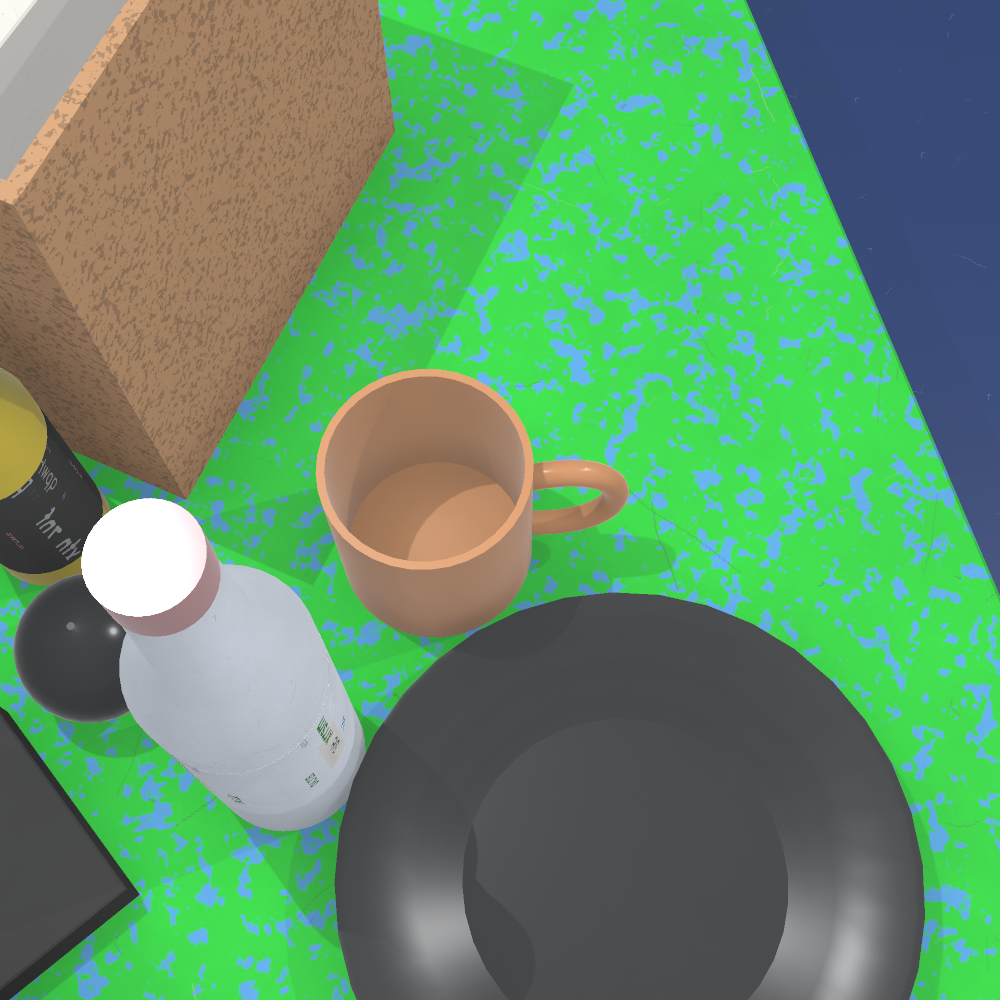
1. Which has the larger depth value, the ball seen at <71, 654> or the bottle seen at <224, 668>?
The ball.
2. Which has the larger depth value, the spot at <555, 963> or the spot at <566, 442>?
The spot at <566, 442>.
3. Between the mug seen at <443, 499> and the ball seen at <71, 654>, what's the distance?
161 millimeters.
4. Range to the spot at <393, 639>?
577 millimeters.
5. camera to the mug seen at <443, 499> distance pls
594 millimeters.
